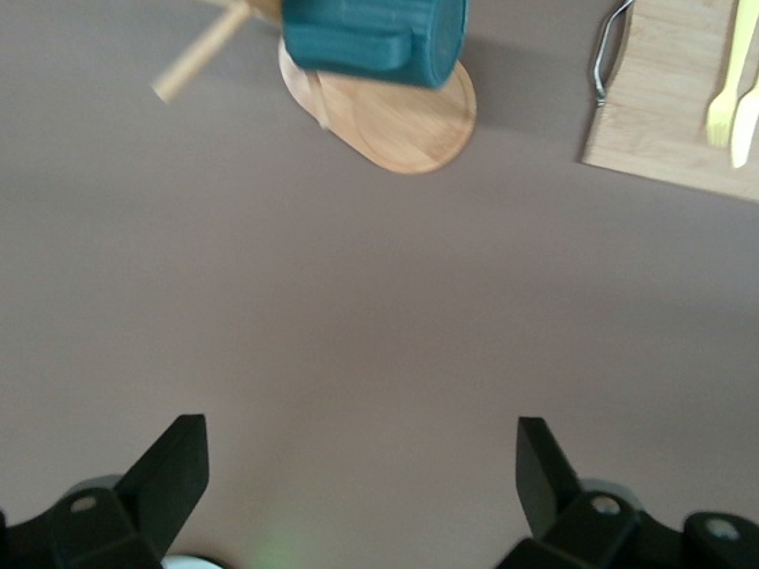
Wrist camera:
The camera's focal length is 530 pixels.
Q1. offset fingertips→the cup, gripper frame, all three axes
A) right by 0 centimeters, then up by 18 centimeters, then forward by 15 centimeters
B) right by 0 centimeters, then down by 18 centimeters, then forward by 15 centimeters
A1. A

